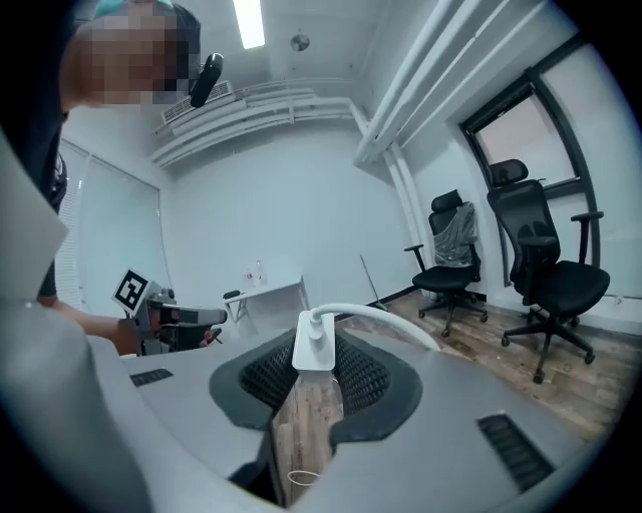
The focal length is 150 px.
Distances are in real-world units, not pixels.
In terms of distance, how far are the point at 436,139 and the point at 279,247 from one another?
220.3 centimetres

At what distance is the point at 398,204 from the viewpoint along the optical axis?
6.781ft

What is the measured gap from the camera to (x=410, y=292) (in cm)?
204.2

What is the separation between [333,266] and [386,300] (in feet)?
3.044

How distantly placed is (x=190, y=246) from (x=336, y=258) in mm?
2027

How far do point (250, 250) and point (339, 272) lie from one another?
1.178 metres

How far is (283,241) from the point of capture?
187.3 centimetres

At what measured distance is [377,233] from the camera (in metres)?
2.017

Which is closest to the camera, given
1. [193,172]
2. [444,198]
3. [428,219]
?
[444,198]

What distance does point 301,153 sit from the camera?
75.81 inches

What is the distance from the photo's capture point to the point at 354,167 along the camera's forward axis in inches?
79.01

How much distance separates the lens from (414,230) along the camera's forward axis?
5.500 feet

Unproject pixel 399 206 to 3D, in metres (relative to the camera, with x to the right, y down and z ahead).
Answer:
(1.220, -0.716, 2.068)

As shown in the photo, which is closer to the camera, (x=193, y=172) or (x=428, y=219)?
(x=428, y=219)

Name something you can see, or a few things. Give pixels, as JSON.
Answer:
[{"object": "charger", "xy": [313, 345]}]

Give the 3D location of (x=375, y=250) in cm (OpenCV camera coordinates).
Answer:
(78.3, -4.6, 200.8)

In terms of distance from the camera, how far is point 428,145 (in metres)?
1.248

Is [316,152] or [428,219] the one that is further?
[316,152]
